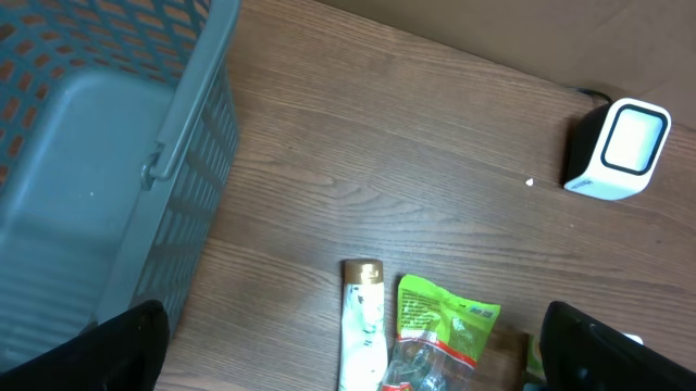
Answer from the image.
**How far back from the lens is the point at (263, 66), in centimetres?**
50.3 centimetres

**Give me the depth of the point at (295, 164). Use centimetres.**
48.5 centimetres

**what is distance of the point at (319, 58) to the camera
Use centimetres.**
51.4 centimetres

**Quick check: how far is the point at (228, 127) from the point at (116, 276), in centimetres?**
21.9 centimetres

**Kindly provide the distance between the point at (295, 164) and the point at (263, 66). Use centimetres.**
15.1 centimetres

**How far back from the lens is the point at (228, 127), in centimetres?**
37.1 centimetres

